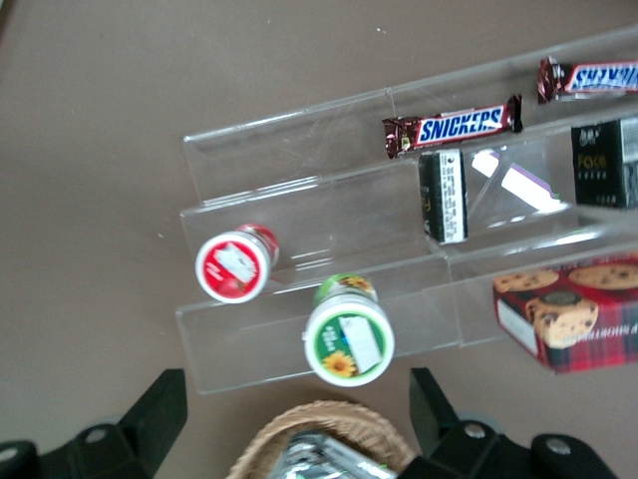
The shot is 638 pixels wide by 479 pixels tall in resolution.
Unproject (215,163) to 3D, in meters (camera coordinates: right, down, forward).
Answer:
(-0.127, -0.090, 0.450)

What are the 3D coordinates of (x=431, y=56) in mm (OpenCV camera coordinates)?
(120, -206, 427)

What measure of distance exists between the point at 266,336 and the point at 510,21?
42.2 centimetres

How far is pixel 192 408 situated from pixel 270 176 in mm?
319

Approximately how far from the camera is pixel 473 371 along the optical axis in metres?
0.48

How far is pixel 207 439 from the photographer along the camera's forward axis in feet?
1.66

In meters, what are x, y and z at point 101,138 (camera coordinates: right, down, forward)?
(-0.263, -0.120, 0.450)

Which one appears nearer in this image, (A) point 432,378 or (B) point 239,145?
(A) point 432,378

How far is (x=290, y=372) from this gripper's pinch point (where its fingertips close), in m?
0.18

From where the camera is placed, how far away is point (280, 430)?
44.1 cm

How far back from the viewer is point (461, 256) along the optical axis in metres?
0.31

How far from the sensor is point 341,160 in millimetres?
446

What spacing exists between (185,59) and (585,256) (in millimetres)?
446

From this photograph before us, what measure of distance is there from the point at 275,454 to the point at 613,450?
0.43 metres

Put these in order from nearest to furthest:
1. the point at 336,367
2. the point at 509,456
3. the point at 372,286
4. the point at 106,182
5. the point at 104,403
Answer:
the point at 509,456 < the point at 336,367 < the point at 372,286 < the point at 106,182 < the point at 104,403

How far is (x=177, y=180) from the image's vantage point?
455 mm

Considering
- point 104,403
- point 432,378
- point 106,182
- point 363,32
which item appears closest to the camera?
point 432,378

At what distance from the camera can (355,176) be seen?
1.463 feet

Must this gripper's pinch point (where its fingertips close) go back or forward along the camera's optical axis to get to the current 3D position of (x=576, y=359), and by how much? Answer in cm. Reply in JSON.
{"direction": "forward", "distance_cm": 7.8}

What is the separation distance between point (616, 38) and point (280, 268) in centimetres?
45.2

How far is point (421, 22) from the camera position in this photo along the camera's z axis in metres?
0.42

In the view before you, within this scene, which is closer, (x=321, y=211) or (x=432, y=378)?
(x=432, y=378)

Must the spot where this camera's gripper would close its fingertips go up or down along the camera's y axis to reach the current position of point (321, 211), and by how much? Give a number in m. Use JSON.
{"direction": "up", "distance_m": 0.087}

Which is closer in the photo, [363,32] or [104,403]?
[363,32]

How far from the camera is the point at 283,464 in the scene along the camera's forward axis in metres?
0.42

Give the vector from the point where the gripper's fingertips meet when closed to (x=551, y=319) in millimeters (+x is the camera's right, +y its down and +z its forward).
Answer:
(147, -5, 75)

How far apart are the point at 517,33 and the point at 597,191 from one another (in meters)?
0.21
